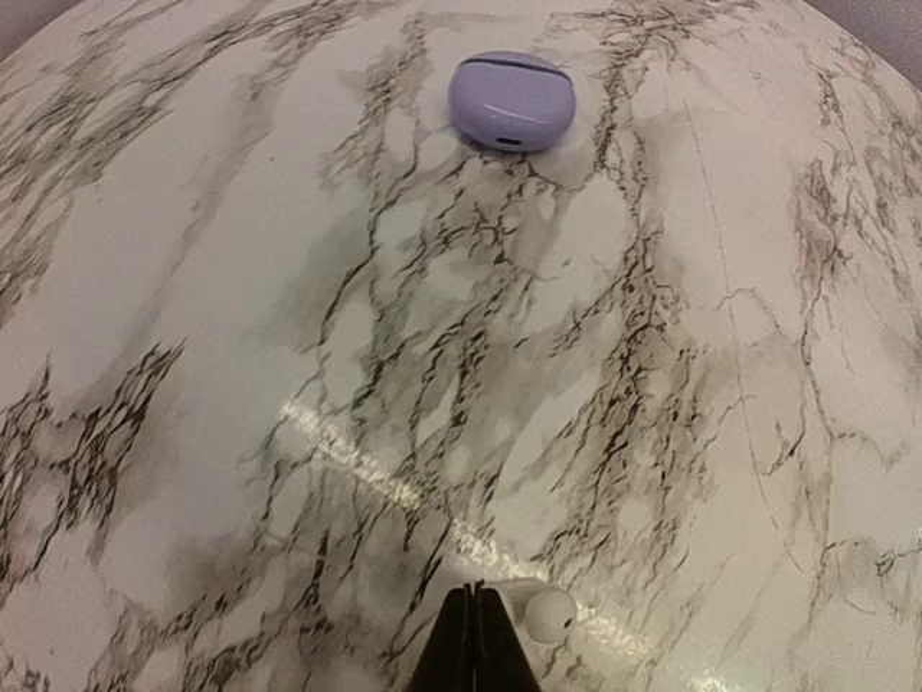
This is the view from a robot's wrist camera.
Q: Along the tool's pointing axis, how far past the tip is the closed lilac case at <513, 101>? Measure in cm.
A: 11.9
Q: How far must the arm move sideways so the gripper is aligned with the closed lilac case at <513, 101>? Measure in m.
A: right 0.014
